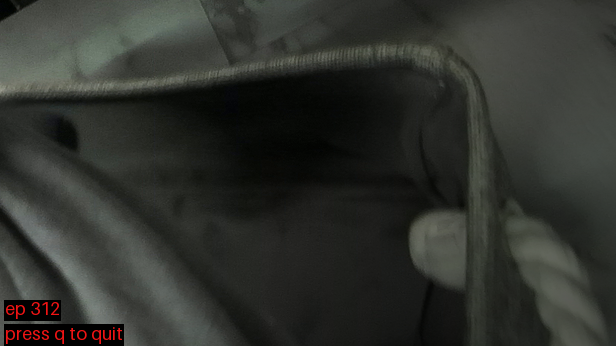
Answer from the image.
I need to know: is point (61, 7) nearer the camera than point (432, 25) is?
No.
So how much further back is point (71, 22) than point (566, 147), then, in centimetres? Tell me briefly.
Estimated 15.2 centimetres.
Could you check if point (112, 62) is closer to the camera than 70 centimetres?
Yes.
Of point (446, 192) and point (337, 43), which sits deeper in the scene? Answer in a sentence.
I'd go with point (337, 43).
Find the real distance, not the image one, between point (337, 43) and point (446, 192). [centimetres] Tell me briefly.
Roughly 17.8 centimetres in a straight line.
